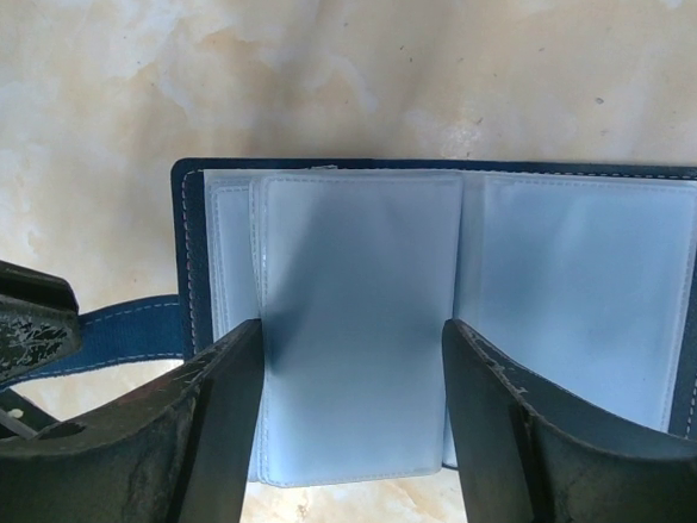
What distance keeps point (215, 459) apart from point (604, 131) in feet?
0.421

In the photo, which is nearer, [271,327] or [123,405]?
[123,405]

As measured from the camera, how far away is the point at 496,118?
0.148m

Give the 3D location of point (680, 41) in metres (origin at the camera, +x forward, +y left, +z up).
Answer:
(0.130, -0.087, 0.058)

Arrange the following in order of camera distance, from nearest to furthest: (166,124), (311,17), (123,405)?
(123,405) < (311,17) < (166,124)

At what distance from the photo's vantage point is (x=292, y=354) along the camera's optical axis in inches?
5.88

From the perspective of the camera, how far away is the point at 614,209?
142 mm

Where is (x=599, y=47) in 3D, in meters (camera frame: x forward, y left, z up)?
(0.136, -0.068, 0.058)

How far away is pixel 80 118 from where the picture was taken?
0.628ft

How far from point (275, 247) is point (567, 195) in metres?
0.083

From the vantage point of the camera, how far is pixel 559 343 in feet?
0.499

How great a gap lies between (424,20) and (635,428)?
0.398ft

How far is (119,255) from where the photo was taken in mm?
201

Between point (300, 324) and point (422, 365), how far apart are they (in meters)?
0.039

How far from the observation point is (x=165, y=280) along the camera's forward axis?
19.7 cm

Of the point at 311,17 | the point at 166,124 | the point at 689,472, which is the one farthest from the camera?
the point at 166,124

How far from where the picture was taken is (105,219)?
0.652ft

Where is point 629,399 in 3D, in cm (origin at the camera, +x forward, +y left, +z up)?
(15.1, -8.4, -4.1)

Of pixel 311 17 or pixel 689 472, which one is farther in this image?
pixel 311 17

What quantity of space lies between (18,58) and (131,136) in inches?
2.16

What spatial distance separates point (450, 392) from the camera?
0.449 ft

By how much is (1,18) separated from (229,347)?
0.166 metres

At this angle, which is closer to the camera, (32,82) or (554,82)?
(554,82)
